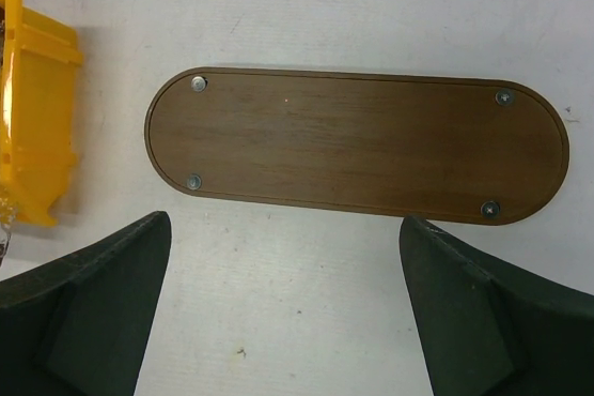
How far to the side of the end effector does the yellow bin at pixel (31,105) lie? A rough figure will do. Something like 19 cm left.
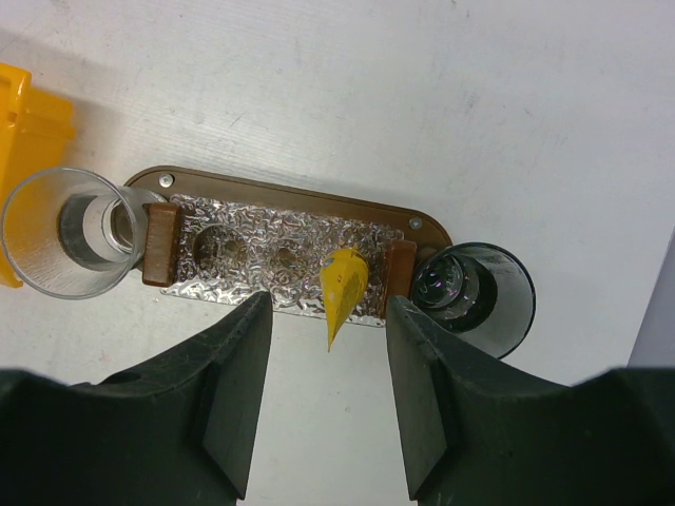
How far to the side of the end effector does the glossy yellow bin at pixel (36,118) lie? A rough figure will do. Something like 23 cm left.
